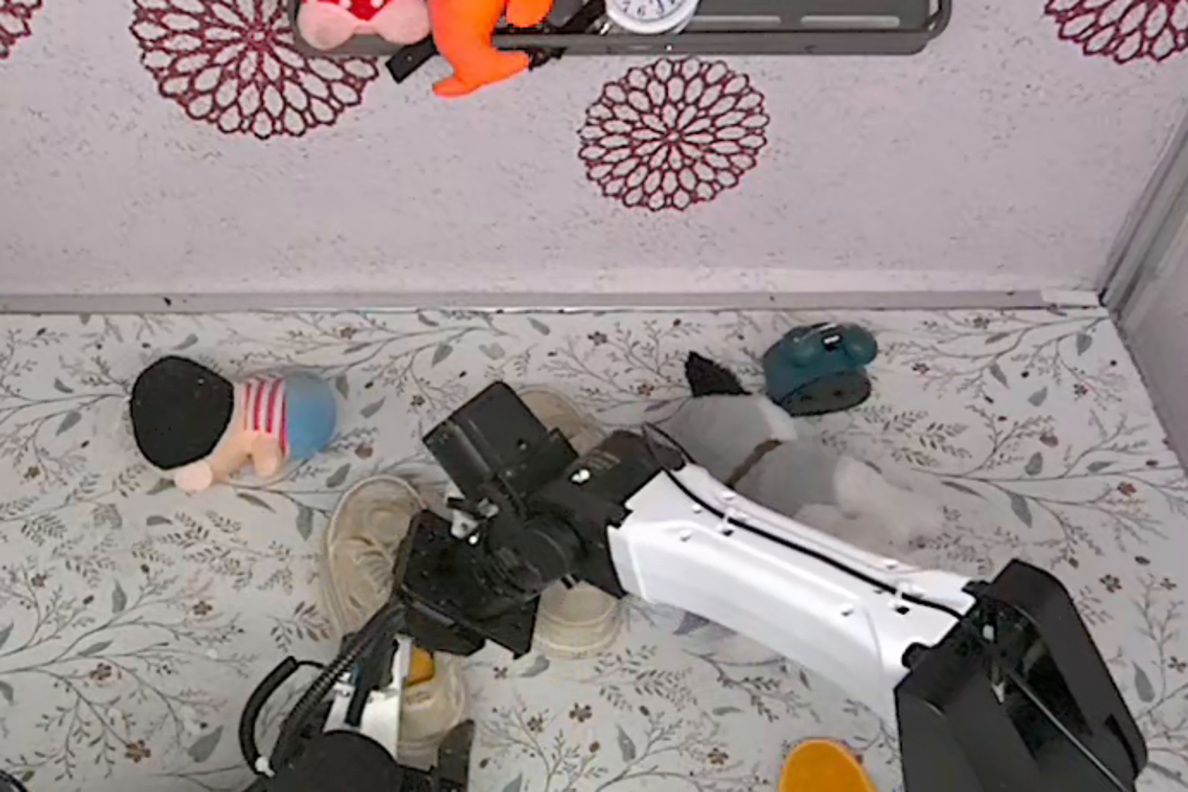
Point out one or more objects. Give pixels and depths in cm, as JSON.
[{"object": "black-haired small doll", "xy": [200, 426], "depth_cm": 106.0}, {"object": "teal toy car", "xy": [808, 369], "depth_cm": 110.4}]
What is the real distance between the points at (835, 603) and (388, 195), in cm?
73.3
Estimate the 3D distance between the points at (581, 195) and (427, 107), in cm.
17.7
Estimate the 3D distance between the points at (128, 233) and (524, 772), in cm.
63.0
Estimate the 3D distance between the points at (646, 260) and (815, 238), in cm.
16.2
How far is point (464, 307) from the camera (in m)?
1.24
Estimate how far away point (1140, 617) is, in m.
1.02
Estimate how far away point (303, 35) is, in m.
0.90
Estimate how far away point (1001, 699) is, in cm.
51.9
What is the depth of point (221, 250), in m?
1.24
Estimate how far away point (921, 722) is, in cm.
52.5
